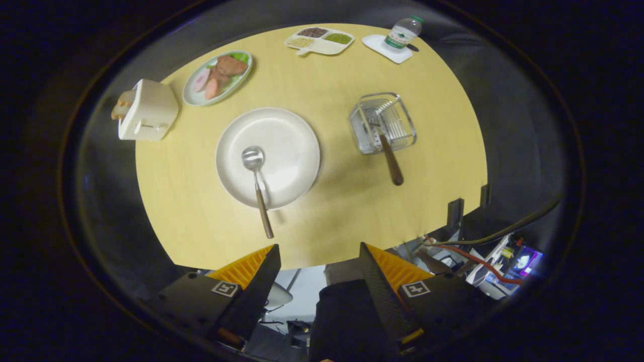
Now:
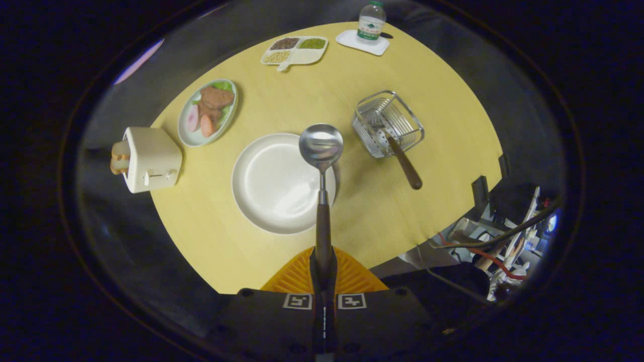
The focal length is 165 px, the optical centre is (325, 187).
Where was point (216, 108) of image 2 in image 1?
[226, 74]
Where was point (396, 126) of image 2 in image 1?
[391, 129]
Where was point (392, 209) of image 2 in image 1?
[365, 205]
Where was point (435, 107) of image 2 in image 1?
[433, 121]
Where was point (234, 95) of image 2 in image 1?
[247, 67]
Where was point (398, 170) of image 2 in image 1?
[383, 168]
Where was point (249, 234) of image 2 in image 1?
[219, 202]
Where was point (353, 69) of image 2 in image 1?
[368, 68]
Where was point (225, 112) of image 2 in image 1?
[233, 80]
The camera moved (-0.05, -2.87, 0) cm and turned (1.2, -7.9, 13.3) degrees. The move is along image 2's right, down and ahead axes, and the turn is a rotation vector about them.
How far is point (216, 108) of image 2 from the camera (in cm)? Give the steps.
Same point in image 1: (226, 74)
Lens distortion: too large to triangulate
Depth by eye ≈ 27.5 cm
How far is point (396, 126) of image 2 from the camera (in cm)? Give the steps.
Same point in image 1: (391, 129)
Lens distortion: too large to triangulate
Depth by eye ≈ 28.2 cm
